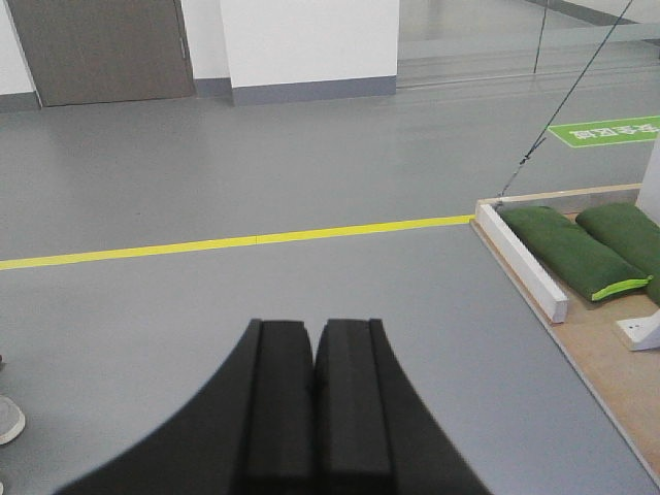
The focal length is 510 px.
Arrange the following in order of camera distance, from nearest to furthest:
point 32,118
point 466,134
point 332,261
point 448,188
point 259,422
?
point 259,422, point 332,261, point 448,188, point 466,134, point 32,118

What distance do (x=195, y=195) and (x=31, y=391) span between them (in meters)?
0.991

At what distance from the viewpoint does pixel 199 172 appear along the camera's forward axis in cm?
224.5

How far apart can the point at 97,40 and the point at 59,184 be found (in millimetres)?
1148

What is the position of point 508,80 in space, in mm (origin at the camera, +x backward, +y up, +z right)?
(-3070, 865, 1143)

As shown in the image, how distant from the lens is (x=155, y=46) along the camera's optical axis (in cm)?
298.2

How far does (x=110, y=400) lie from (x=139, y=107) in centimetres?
219.0

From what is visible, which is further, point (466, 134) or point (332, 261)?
point (466, 134)

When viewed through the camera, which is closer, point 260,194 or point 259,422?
point 259,422

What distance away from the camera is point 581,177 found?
80.58 inches

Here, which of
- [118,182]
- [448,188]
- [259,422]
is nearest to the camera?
[259,422]

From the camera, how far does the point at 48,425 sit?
1166mm

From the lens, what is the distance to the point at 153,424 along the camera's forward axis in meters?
1.148

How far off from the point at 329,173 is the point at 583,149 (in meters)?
1.129

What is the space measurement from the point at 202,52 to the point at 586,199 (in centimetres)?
224.3

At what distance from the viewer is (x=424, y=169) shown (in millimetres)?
2153

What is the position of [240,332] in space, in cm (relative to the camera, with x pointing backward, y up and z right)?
(-134.6, -28.4, -20.4)

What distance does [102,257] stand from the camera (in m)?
1.727

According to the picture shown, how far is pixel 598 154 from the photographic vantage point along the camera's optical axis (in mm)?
2212

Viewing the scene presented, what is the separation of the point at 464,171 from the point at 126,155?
5.126 feet

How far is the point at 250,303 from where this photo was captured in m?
1.485

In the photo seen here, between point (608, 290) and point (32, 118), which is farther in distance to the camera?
point (32, 118)

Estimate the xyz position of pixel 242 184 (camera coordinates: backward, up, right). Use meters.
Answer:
(-2.135, 0.173, -0.315)
